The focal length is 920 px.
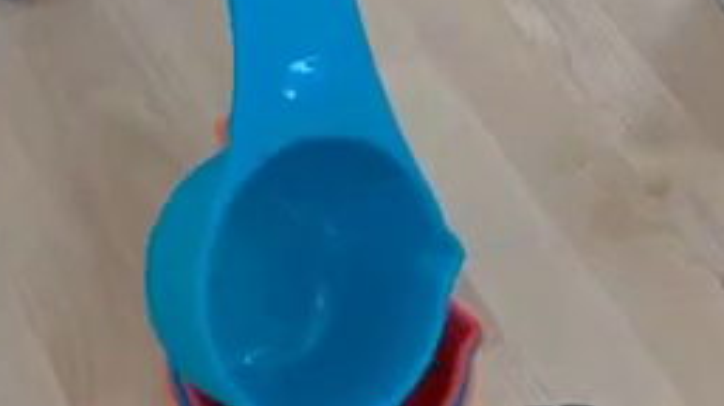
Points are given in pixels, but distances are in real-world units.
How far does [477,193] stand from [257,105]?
0.17 m

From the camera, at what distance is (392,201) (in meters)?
0.21

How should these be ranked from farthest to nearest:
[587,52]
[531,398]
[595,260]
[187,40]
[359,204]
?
1. [587,52]
2. [187,40]
3. [595,260]
4. [531,398]
5. [359,204]

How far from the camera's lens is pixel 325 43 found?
0.669ft

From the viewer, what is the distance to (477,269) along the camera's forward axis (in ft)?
1.09

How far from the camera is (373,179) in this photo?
21.2cm

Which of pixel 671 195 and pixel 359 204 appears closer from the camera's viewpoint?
pixel 359 204

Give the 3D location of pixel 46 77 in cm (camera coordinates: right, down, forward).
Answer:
(-11.4, -4.5, 35.5)

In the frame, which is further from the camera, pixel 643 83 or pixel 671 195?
pixel 643 83

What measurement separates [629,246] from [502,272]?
0.06 metres

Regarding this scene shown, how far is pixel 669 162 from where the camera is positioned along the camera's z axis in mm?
378

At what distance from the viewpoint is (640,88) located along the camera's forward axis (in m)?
0.40

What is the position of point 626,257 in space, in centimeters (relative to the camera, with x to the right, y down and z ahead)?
(10.3, 2.1, 34.5)

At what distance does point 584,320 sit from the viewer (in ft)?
1.07

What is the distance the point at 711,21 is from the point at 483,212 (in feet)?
0.58

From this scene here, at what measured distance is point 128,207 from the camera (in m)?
0.33

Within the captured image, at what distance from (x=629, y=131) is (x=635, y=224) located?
49 mm
